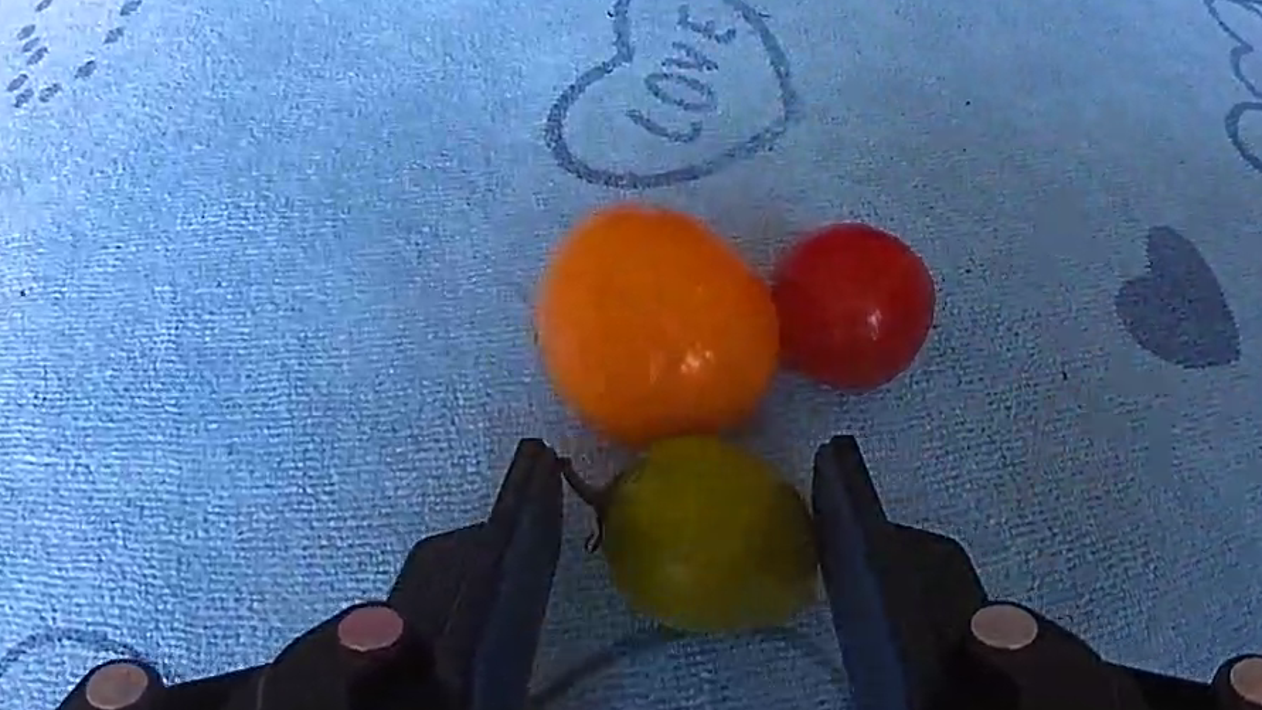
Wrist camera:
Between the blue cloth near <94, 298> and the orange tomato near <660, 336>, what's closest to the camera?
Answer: The orange tomato is closer to the camera.
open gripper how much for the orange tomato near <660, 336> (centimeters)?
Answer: roughly 4.0cm
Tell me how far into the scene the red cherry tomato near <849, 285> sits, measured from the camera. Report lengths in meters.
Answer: Around 0.141m.
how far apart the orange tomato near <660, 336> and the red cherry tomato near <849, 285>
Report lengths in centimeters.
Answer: Just about 3.3cm.
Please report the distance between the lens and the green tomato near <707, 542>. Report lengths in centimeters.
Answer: I'd say 11.2cm.
